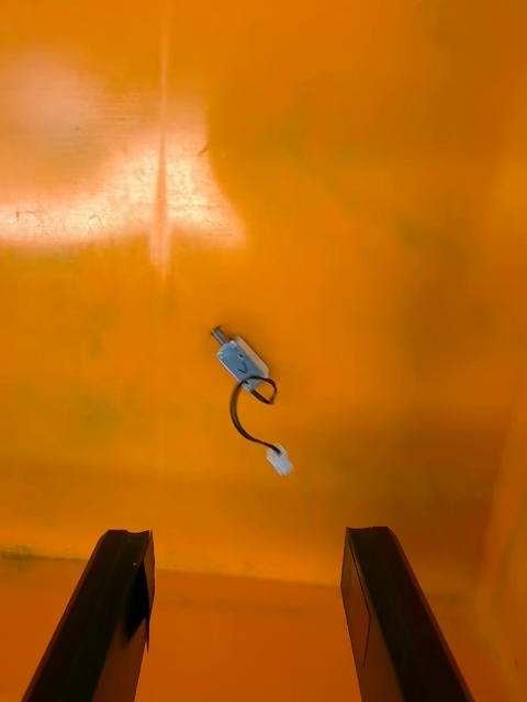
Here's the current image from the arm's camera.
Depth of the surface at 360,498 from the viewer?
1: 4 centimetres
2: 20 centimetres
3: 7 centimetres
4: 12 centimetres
2
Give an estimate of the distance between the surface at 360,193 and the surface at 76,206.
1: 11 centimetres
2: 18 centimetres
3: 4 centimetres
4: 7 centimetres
1
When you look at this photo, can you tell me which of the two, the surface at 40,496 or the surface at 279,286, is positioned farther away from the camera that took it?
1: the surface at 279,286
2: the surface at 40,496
2
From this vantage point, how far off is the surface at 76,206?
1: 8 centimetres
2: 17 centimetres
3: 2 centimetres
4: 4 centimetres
2
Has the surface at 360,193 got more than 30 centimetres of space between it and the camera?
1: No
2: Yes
1
